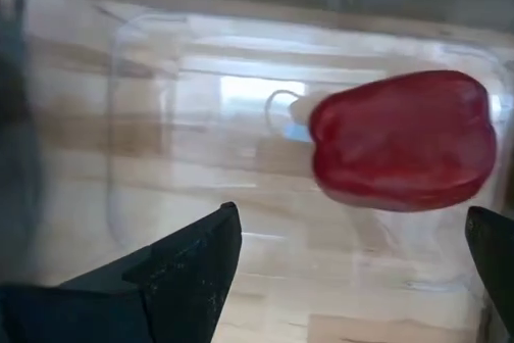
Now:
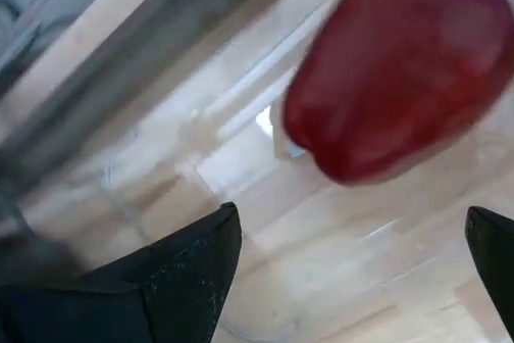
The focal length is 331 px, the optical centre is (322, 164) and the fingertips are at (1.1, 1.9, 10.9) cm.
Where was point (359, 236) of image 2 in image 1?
[277, 227]
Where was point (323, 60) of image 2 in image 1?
[377, 100]
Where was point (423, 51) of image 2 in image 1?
[439, 146]
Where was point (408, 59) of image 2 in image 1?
[428, 144]
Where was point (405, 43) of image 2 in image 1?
[433, 133]
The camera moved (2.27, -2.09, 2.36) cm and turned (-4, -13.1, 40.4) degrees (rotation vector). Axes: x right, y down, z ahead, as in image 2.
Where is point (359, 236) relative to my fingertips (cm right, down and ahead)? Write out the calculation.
Match in image 1: (277, 227)
Lens distortion: small
Corrected for the turn = (277, 227) rotated by (4, 13.1, -40.4) degrees = (391, 194)
Parallax in y = 194 - 236 = -42 px
Pixels from centre = 194 - 164 = 30 px
Depth = (focal length · move down - pixels from centre · move ahead) / parallax = (331 · (-2.09) - 30 · 2.36) / (-42) = (-691.79 - 70.8) / (-42) = -762.59 / (-42) = 18.2 cm
Right of the camera = (x - centre x) · depth / focal length = (359 - 322) · 18.2 / 331 = 2.0 cm
Down from the camera = (y - centre y) · depth / focal length = (236 - 164) · 18.2 / 331 = 4.0 cm
From the fingertips = (right, down, depth) - fingertips = (2.0, 4.0, 18.2) - (1.1, 1.9, 10.9) = (0.9, 2.1, 7.3) cm
Between the fingers? no
